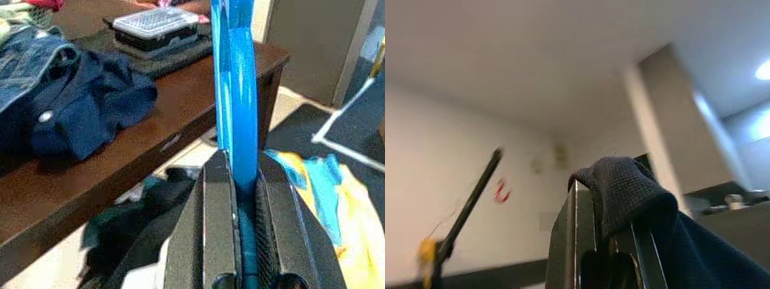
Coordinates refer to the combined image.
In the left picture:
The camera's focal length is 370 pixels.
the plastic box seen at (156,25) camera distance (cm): 63.2
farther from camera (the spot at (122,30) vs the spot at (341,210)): spot at (122,30)
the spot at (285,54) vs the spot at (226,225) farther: spot at (285,54)
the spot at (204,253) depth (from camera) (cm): 7.1
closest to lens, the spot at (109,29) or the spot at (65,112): spot at (65,112)
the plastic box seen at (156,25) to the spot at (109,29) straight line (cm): 15.4
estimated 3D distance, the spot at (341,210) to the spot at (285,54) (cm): 40.7
